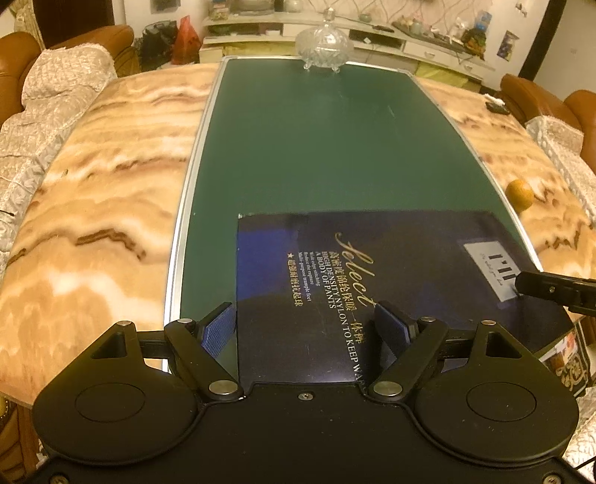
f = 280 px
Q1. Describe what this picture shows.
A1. A black gripper is at a dark blue box with gold lettering on a green board laid over a marble-patterned table, with brown sofas on either side and a clear glass jar at the far end.

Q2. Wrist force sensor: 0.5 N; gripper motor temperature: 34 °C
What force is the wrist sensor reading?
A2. The wrist force sensor reads 0.5 N.

Q3. What's the distance from my viewpoint to the surface at (x=270, y=84) (inches)? Answer in JSON.
A3. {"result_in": 22.4}

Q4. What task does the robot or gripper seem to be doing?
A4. Handling a dark blue box

Q5. Please tell me whether the surface at (x=403, y=235) or the surface at (x=155, y=322) is farther from the camera. Answer in JSON.
A5. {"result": "surface at (x=155, y=322)"}

Q6. Checking: how far is the surface at (x=479, y=95) from my camera right now (inches)? Answer in JSON.
A6. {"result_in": 32.4}

Q7. Please tell me whether the dark green panel at pixel (x=328, y=149) or the red bag at pixel (x=185, y=39) is farther from the camera. Answer in JSON.
A7. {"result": "red bag"}

